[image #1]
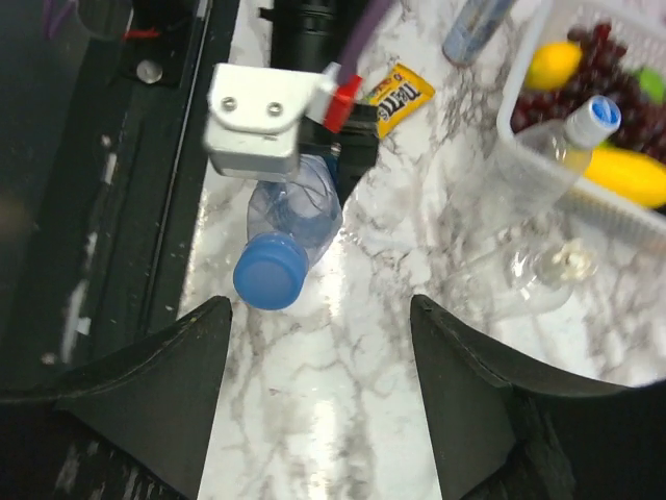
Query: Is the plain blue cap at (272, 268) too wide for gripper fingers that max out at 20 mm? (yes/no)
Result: Yes
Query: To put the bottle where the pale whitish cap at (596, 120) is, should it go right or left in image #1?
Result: right
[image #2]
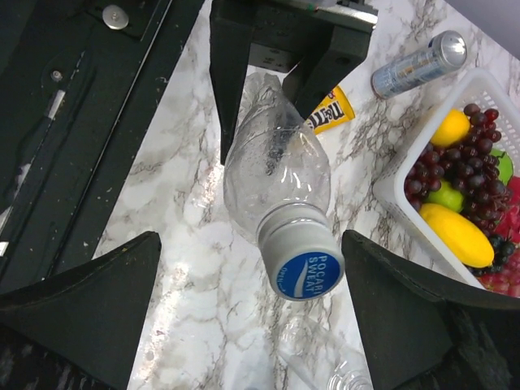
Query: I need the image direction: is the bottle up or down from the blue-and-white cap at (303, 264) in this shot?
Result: up
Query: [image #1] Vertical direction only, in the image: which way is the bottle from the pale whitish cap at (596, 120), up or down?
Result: down
